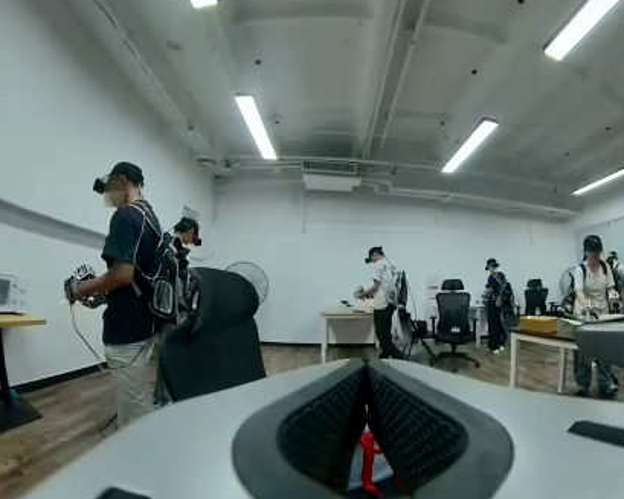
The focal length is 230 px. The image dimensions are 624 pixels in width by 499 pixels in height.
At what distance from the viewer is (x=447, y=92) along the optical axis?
2.429m

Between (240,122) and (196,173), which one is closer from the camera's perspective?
(240,122)

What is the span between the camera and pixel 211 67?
225.2 cm

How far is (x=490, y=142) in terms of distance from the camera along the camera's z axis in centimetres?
318.2

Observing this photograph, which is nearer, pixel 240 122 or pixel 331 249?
pixel 240 122

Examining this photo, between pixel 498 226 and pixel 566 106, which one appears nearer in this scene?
pixel 566 106

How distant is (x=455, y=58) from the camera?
74.61 inches

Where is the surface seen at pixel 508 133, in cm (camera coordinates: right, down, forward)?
(332.5, -210.5, 282.1)

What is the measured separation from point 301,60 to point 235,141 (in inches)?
73.76

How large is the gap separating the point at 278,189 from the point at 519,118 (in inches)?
177.90

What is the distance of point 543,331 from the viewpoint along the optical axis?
41.40 inches

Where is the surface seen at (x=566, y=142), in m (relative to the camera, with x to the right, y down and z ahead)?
(4.689, -2.127, 2.447)

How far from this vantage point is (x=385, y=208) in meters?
4.267

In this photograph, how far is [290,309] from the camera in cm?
416.4

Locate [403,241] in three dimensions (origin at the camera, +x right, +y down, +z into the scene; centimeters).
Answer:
(172.3, -14.6, 413.1)

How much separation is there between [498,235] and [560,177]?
258.9 cm

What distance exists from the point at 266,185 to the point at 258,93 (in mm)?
1952

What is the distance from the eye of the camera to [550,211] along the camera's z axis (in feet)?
11.541

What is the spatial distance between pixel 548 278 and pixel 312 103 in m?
6.167

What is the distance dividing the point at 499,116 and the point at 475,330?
134.00 inches

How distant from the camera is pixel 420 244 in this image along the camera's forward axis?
408.6 centimetres
